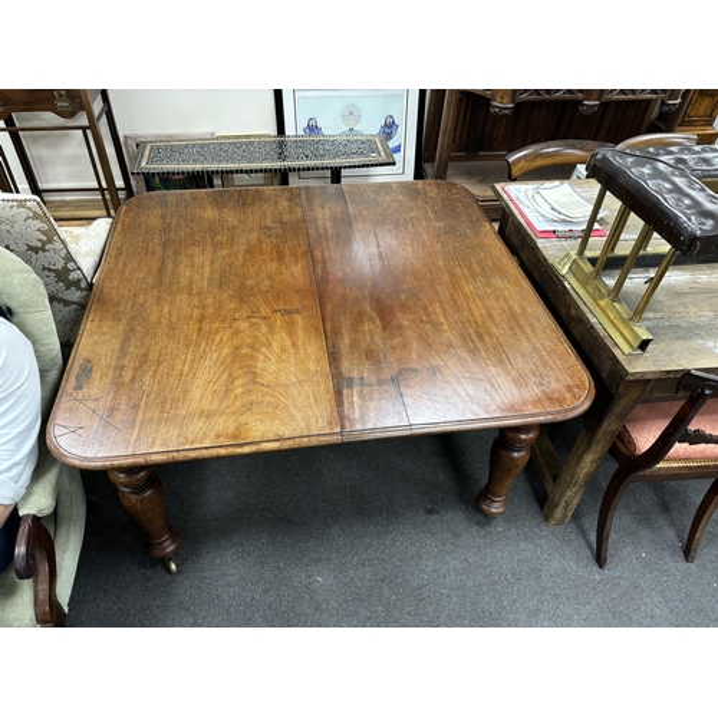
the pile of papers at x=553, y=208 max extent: 1.0 feet
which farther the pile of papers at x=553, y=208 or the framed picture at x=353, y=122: the framed picture
